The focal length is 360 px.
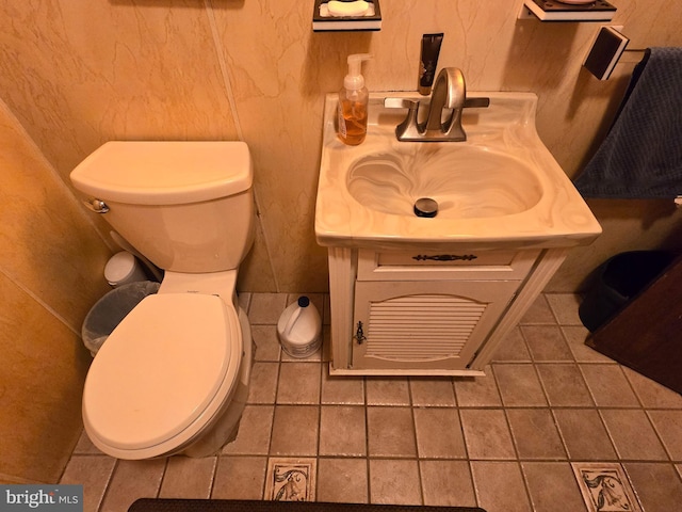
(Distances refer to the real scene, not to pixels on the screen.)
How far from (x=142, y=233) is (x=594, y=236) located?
3.41ft

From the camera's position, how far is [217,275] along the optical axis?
1.12m

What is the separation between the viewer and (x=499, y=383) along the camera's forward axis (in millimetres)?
1277

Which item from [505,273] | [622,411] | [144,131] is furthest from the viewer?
[622,411]

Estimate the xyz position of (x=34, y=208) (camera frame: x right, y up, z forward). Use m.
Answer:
(-0.84, 0.13, 1.00)

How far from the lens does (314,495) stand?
107 cm

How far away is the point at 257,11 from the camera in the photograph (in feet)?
2.49

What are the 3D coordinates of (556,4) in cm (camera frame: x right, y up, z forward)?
(40, 47, 67)

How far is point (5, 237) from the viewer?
3.03 ft

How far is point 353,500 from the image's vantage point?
1061mm

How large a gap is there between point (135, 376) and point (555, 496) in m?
1.21

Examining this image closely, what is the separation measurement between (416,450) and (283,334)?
571mm

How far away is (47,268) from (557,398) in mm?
1652

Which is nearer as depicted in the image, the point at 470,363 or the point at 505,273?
the point at 505,273

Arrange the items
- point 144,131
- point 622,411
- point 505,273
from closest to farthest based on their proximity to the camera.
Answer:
point 505,273 < point 144,131 < point 622,411

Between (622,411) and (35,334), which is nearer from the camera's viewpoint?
(35,334)

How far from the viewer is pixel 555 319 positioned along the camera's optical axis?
1.44 m

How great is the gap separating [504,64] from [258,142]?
2.09 feet

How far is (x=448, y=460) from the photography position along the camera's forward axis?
1124mm

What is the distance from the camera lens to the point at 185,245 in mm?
1005

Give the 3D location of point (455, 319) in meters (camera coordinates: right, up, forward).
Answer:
(0.29, -0.16, 0.93)

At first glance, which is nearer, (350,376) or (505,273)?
(505,273)

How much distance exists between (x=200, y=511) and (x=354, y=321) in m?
0.71
